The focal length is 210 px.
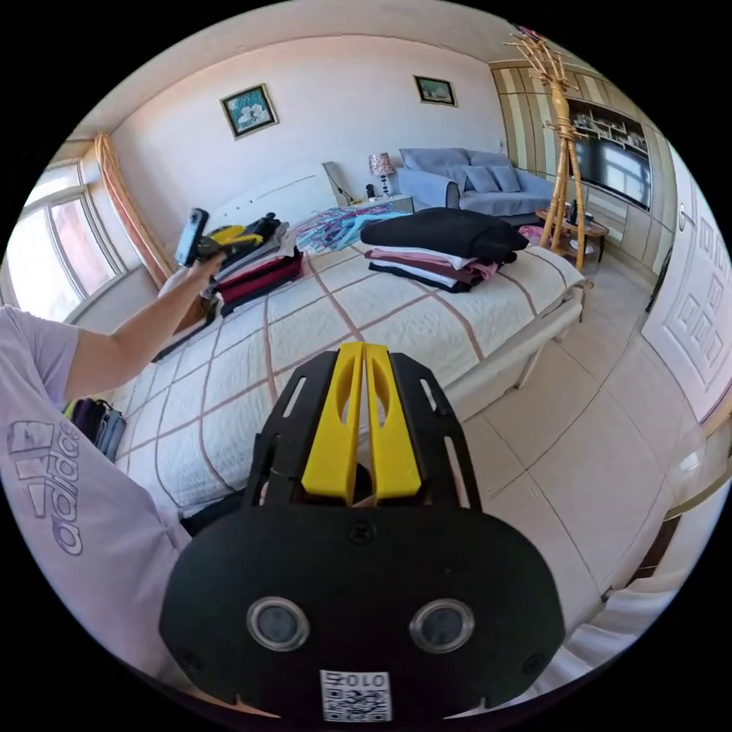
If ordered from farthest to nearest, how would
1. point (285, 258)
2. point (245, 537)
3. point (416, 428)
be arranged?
1. point (285, 258)
2. point (416, 428)
3. point (245, 537)

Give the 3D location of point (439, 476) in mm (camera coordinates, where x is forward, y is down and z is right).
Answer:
(61, 33, 24)

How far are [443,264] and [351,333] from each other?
0.23m

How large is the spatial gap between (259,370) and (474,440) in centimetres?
75.2

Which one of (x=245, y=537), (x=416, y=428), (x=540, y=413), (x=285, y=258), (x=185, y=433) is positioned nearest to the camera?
(x=245, y=537)

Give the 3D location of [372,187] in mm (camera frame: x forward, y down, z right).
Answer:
(1742, -1934, 75)

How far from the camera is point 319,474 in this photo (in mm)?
63

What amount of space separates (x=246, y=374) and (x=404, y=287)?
0.37 m

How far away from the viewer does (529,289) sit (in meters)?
0.35

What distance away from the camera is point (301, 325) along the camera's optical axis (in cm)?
44.4

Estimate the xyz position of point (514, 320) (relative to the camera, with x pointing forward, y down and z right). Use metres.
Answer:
(0.348, -0.102, 0.288)

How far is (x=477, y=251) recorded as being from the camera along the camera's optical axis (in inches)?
11.62

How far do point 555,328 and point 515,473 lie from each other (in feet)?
1.67

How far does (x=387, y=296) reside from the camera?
43.1 centimetres

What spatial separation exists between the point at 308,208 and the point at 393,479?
2.32m

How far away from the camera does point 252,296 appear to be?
2.019ft

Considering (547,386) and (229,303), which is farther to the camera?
(547,386)

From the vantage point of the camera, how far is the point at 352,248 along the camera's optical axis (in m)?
0.70

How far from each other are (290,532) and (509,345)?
46.5 centimetres

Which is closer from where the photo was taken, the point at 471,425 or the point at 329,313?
the point at 329,313

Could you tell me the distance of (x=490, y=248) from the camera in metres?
0.29

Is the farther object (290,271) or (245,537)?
(290,271)

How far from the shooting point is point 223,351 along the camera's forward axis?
47.0 cm
